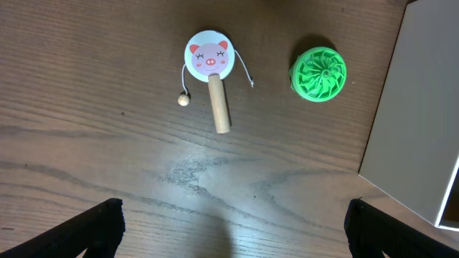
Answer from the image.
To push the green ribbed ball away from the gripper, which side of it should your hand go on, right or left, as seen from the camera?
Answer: Left
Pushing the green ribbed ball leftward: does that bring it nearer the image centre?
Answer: Yes
